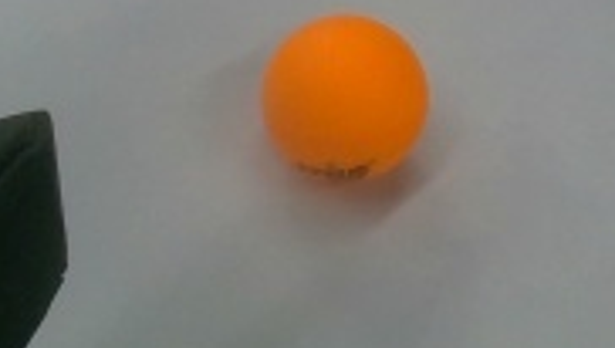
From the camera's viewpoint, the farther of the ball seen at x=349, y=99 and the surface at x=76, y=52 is the surface at x=76, y=52.
